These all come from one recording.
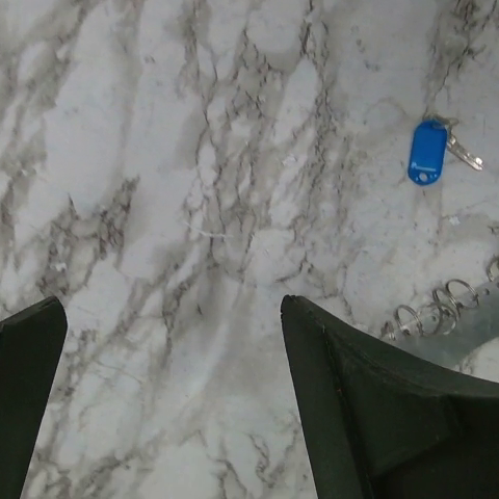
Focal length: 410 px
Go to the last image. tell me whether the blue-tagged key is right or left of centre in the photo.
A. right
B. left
A
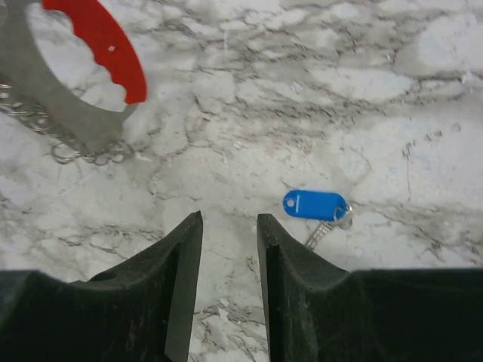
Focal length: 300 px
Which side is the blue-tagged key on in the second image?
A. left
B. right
B
